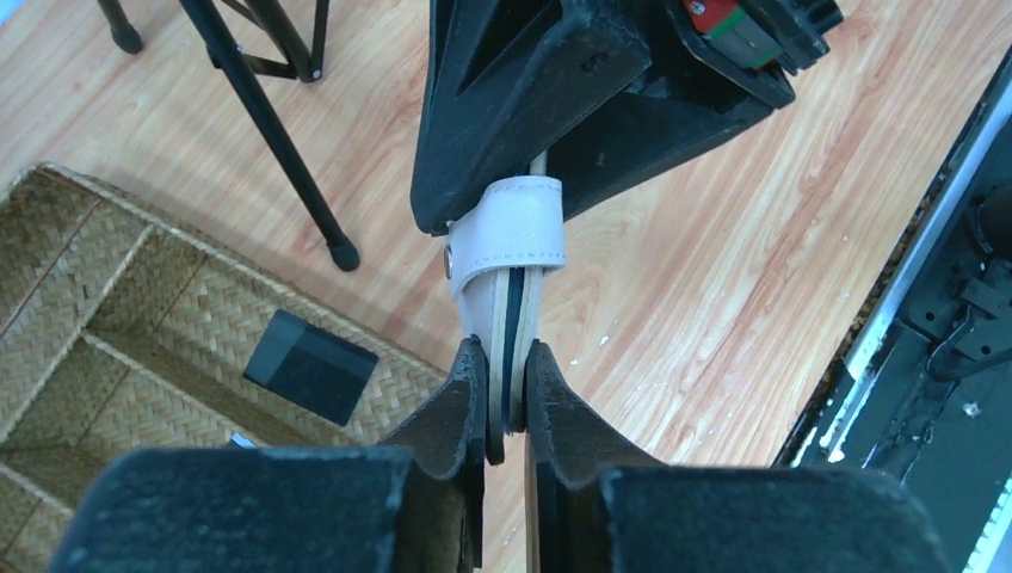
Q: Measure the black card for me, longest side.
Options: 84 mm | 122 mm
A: 84 mm
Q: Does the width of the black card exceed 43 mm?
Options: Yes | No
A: Yes
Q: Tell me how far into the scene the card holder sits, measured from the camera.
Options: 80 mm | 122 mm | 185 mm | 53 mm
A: 122 mm
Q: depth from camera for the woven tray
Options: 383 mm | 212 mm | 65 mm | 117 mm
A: 383 mm
